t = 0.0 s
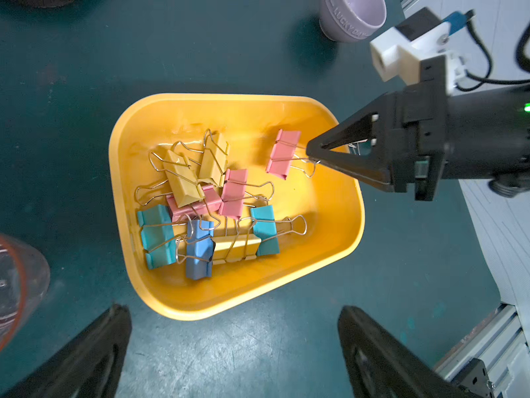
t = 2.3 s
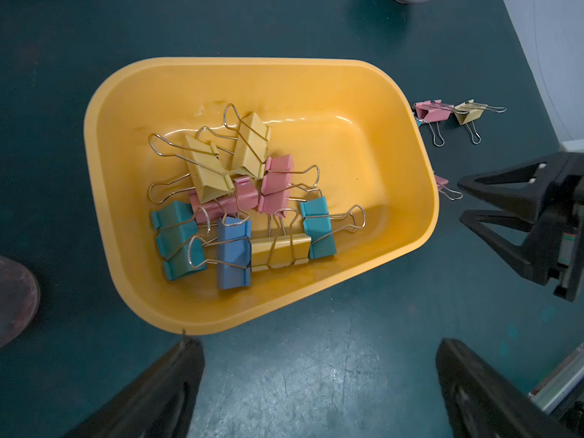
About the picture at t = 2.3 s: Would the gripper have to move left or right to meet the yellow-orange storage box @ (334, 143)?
right
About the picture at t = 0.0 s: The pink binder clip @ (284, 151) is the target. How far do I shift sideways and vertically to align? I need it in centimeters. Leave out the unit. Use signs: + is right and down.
+5.9, -0.9
